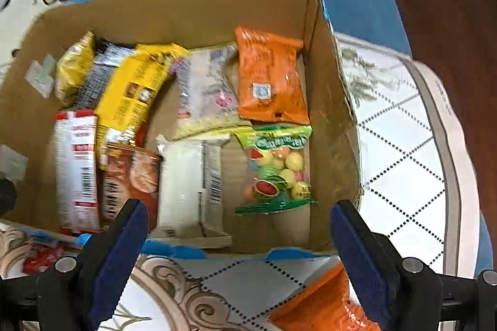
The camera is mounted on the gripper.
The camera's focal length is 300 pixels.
Given a 3 centimeters finger opening, is the brown-orange snack packet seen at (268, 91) too wide? Reply YES or NO. -> YES
Determine whether the brown-orange snack packet is down or up from the cardboard box seen at (195, 16) in the image. -> Down
